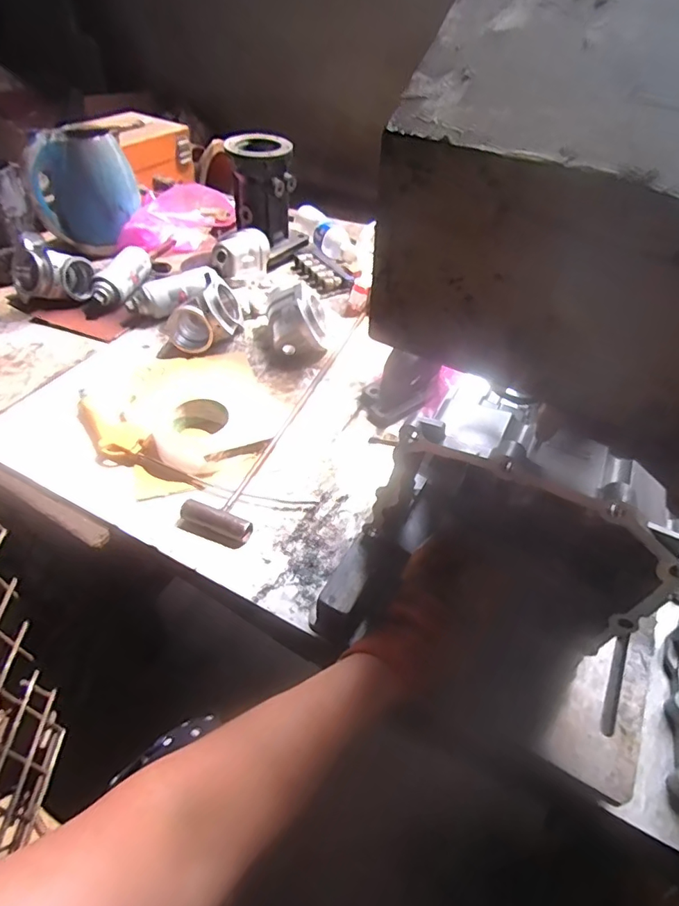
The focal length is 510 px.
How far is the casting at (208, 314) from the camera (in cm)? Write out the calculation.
Opposite edges: (232, 290), (179, 351)
Actual size ≈ 13.4 cm
Size in pixels = √((232 − 179)² + (351 − 290)²) = 81 px
Depth = focal length × actual size / size in pixels = 510 × 13.4 / 81 = 84.4 cm
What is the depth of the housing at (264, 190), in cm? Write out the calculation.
Opposite edges: (263, 133), (272, 247)
Actual size ≈ 22.8 cm
Size in pixels = √((272 − 263)² + (247 − 133)²) = 114 px
Depth = focal length × actual size / size in pixels = 510 × 22.8 / 114 = 102.0 cm
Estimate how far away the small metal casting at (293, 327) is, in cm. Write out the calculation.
Opposite edges: (297, 282), (297, 363)
Actual size ≈ 13.1 cm
Size in pixels = 363 − 282 = 81 px
Depth = focal length × actual size / size in pixels = 510 × 13.1 / 81 = 82.5 cm
